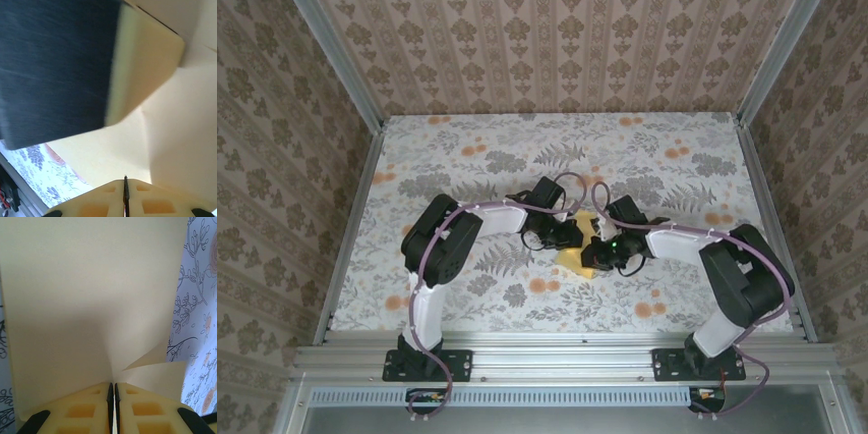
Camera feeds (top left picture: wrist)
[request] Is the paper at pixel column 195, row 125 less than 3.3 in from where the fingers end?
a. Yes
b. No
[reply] a.
